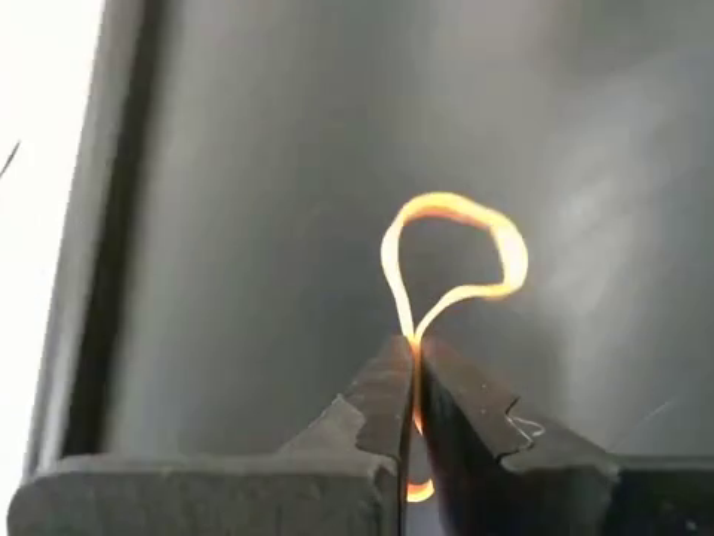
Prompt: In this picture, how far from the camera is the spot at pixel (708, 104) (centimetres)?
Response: 18.8 centimetres.

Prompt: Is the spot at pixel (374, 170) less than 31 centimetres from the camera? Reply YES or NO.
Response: YES.

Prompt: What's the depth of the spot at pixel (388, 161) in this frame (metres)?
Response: 0.210 metres.

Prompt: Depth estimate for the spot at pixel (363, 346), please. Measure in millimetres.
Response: It's roughly 211 millimetres from the lens.

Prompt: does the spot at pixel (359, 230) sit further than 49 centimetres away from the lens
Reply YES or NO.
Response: NO.

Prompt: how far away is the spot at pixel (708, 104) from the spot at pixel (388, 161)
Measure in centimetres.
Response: Estimated: 13.0 centimetres.

